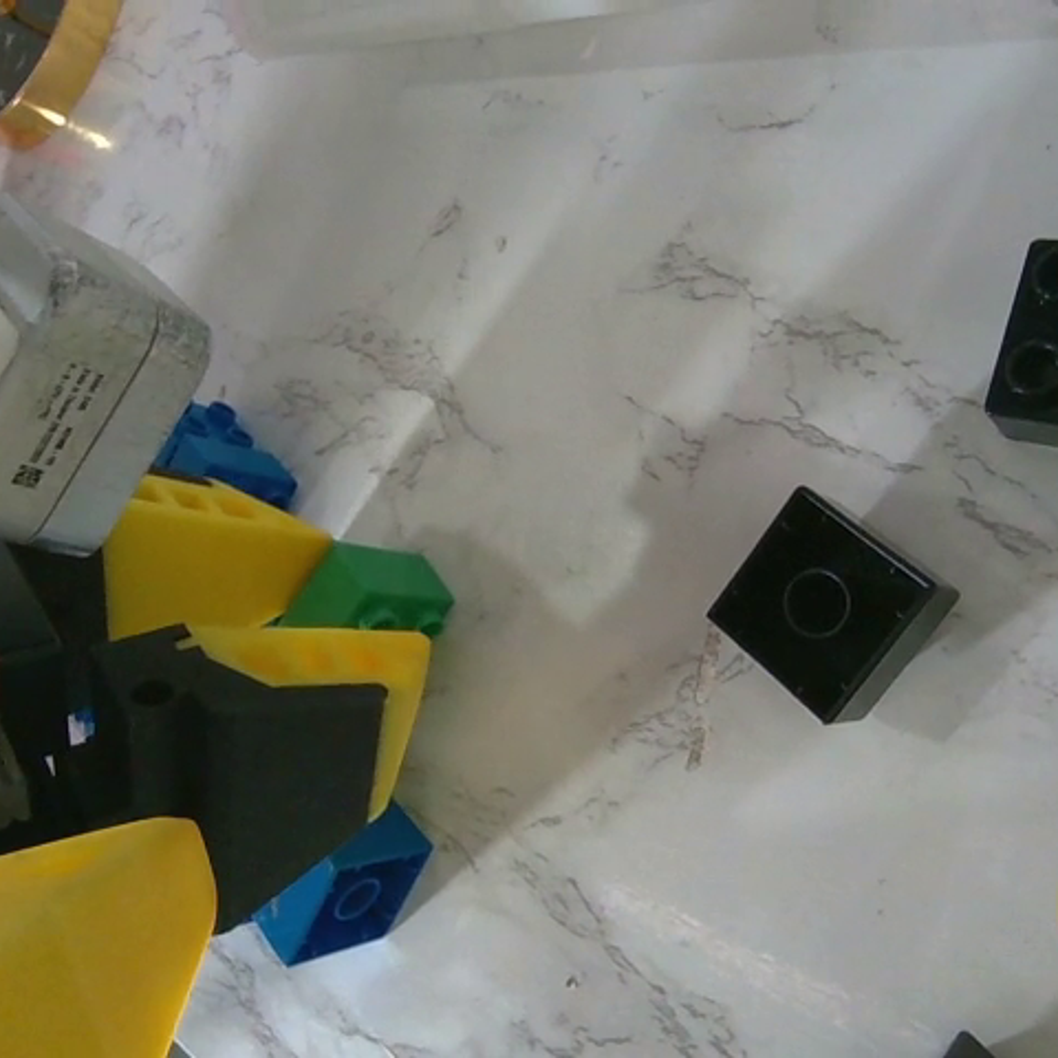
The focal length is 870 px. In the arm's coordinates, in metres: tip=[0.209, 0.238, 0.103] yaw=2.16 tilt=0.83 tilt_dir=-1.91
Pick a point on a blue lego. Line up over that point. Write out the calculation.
Blue lego: at (347, 904)
Spot straight below the gripper: (897, 802)
Gap right in the picture ≈ -0.133 m
Gap up in the picture ≈ -0.030 m
Picture right, in the arm's axes = (cos(yaw), sin(yaw)) = (cos(2.16), sin(2.16)) = (-0.556, 0.831)
Picture up, in the arm's axes = (-sin(yaw), cos(yaw)) = (-0.831, -0.556)
Move = gap right × picture right + gap up × picture up = -0.133 × (-0.556, 0.831) + (-0.030) × (-0.831, -0.556) = (0.099, -0.094) m
Target = tip + move = (0.209, 0.238) + (0.099, -0.094) = (0.308, 0.144) m
Length of the move = √(0.099² + (-0.094)²) = 0.137 m
Lined up to begin with (within 0.02 m)? 0.137 ≥ 0.02, so no
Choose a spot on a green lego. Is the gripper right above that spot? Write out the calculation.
Green lego: at (375, 589)
Spot straight below the gripper: (897, 802)
Gap right in the picture ≈ -0.119 m
Gap up in the picture ≈ 0.047 m
Picture right, in the arm's axes = (cos(yaw), sin(yaw)) = (cos(2.16), sin(2.16)) = (-0.556, 0.831)
Picture up, in the arm's axes = (-sin(yaw), cos(yaw)) = (-0.831, -0.556)
Move = gap right × picture right + gap up × picture up = -0.119 × (-0.556, 0.831) + 0.047 × (-0.831, -0.556) = (0.027, -0.125) m
Target = tip + move = (0.209, 0.238) + (0.027, -0.125) = (0.236, 0.113) m
Length of the move = √(0.027² + (-0.125)²) = 0.128 m
Lined up (within 0.02 m)? 0.128 ≥ 0.02, so no
